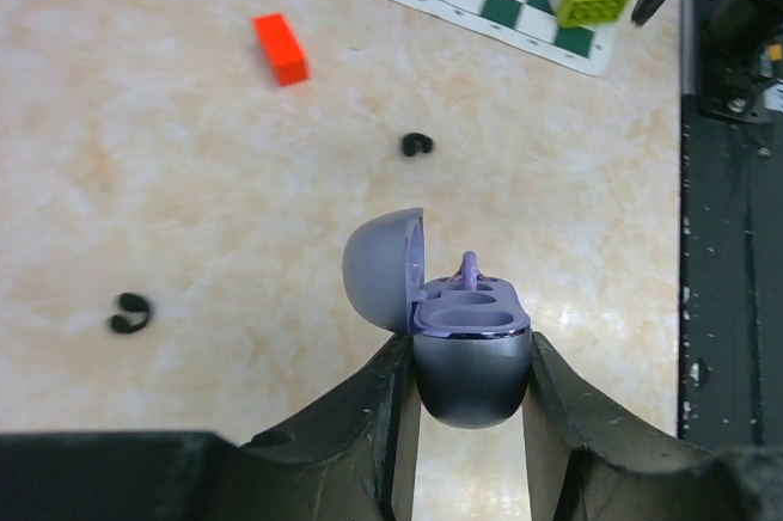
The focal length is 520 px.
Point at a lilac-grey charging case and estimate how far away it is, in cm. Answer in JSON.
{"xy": [463, 317], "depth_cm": 11.9}
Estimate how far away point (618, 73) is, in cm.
49.0
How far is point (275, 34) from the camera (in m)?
0.40
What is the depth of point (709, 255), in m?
0.43
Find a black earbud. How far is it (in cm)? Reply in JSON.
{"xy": [132, 302], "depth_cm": 33.1}
